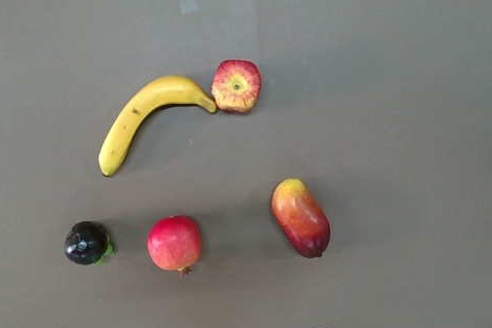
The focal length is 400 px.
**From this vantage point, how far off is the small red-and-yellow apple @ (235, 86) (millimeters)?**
511 millimeters

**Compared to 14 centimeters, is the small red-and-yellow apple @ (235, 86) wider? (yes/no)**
No

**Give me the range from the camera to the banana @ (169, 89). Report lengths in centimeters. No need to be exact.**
54 centimeters

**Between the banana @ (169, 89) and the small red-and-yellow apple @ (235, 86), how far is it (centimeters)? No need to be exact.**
9 centimeters

